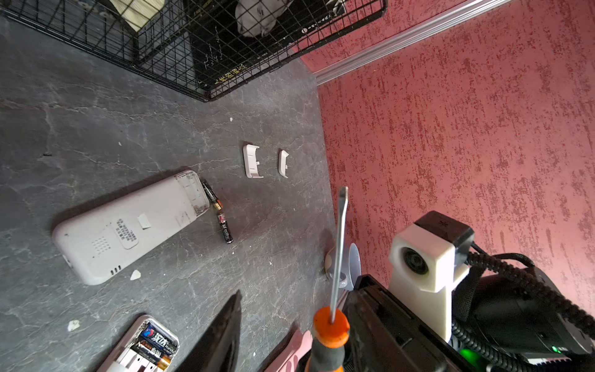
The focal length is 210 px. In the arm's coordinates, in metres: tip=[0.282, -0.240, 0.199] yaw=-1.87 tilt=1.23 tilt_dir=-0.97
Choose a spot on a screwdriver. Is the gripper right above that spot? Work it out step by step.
Screwdriver: at (331, 324)
Spot straight below the gripper: (104, 290)
Error right in the image ~ 0.030 m
Error up in the image ~ -0.012 m
Image right, in the arm's axes = (cos(yaw), sin(yaw)) = (cos(-1.87), sin(-1.87)) = (-0.295, -0.956)
Image up, in the arm's axes = (-sin(yaw), cos(yaw)) = (0.956, -0.295)
Move = error right * image right + error up * image up = 0.030 * (-0.295, -0.956) + (-0.012) * (0.956, -0.295) = (-0.020, -0.025) m
Target = tip + move = (0.282, -0.240) + (-0.020, -0.025) = (0.262, -0.265) m
Distance to move = sqrt((-0.020)**2 + (-0.025)**2) = 0.032 m
Lined up (within 0.02 m)? 0.032 >= 0.02, so no
